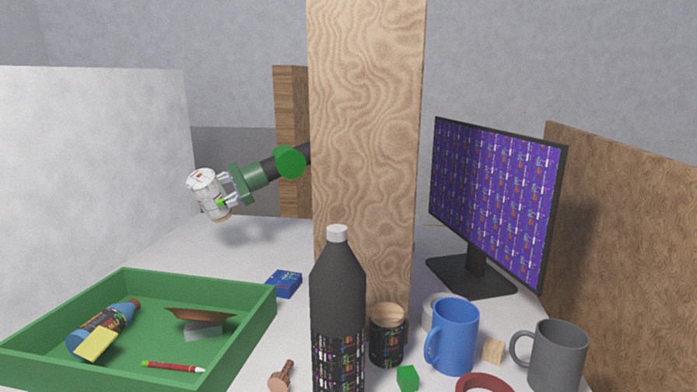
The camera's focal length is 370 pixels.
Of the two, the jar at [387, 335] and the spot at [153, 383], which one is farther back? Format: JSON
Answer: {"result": "jar at [387, 335]"}
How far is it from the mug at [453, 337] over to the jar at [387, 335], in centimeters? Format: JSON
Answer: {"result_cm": 11.5}
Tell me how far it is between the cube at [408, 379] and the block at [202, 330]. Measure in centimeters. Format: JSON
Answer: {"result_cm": 42.3}
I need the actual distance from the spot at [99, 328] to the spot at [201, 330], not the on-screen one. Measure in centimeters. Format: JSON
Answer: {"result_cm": 18.2}
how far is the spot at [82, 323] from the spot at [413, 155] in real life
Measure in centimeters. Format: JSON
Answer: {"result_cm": 78.2}
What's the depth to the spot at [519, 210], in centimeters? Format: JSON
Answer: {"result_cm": 79.3}
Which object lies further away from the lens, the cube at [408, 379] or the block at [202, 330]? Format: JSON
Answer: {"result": "block"}
